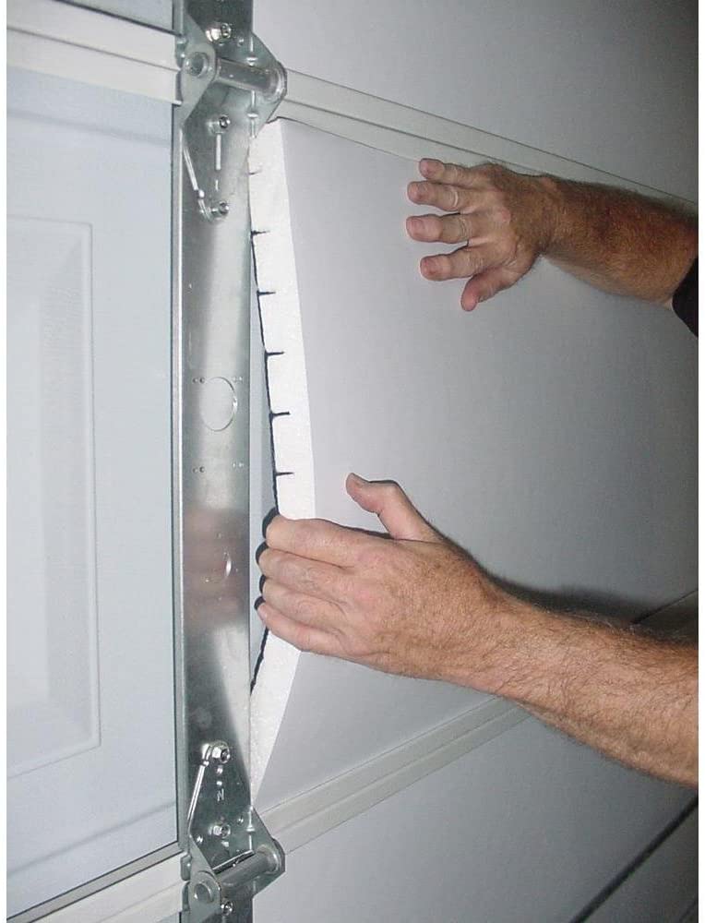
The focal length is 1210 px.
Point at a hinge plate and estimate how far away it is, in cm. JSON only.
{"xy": [225, 105], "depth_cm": 81.4}
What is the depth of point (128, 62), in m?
0.776
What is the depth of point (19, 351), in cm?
75.4
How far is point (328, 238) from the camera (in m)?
0.845
